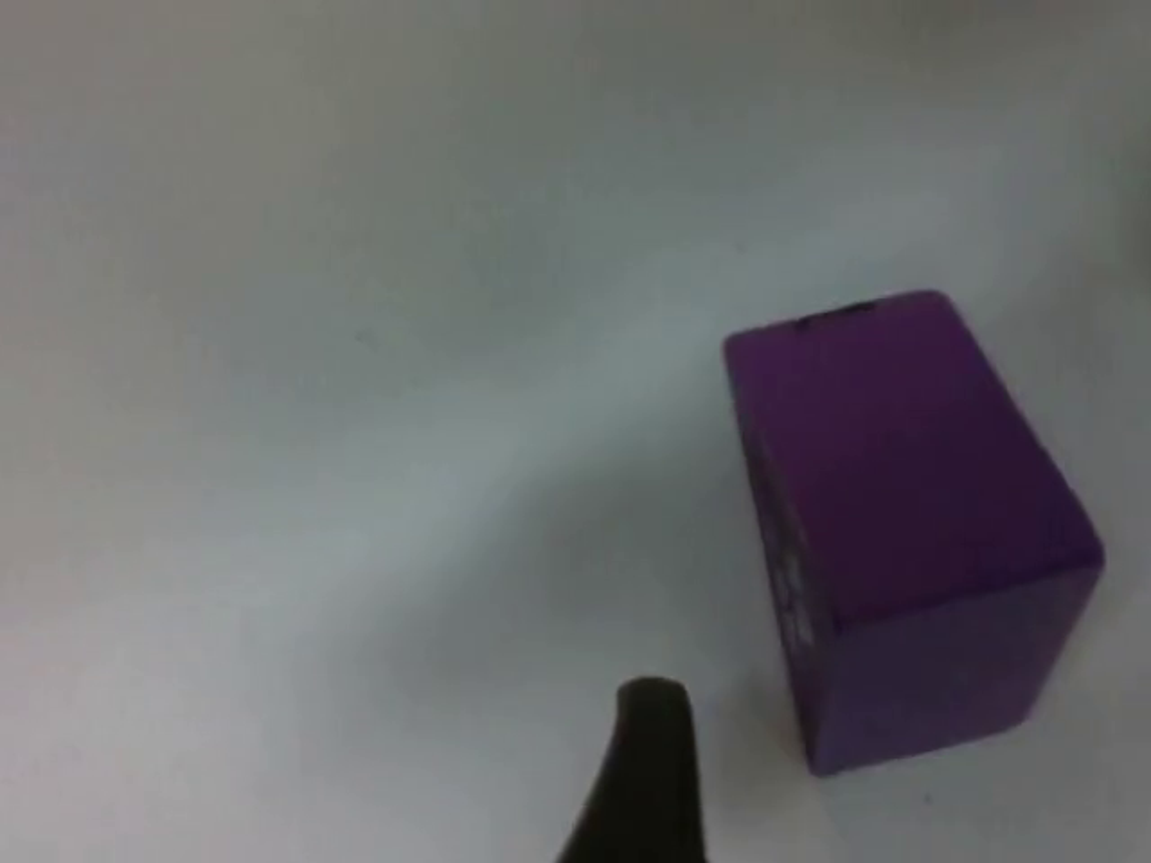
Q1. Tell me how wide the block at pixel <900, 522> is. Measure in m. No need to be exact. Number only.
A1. 0.04

